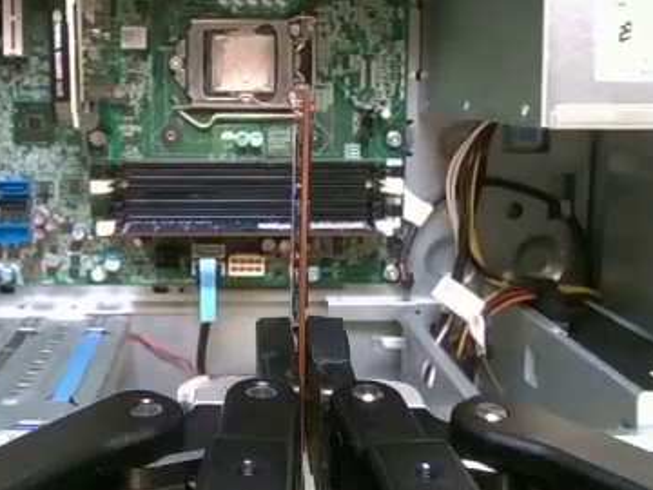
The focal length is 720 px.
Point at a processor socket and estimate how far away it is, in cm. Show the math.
Location: (234, 64)
Opposite edges: (173, 66), (312, 63)
Size in the image = √((312 - 173)² + (66 - 63)²) = 139 px
Actual size ≈ 7.3 cm
Depth = focal length × actual size / size in the image = 720 × 7.3 / 139 = 37.8 cm
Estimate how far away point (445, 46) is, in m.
0.348
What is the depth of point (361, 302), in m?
0.398
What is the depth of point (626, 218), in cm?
35.8
